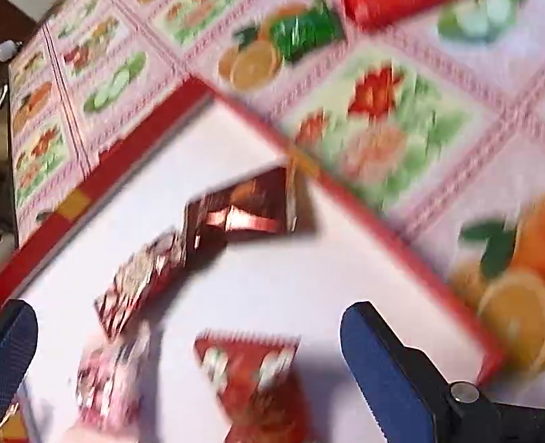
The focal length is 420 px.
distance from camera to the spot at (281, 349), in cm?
17.7

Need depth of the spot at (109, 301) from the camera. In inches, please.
10.1

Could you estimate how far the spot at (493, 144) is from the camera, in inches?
7.9

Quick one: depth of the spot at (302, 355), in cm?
20.3

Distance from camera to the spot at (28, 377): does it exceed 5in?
yes

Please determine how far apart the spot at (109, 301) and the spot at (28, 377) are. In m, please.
0.113

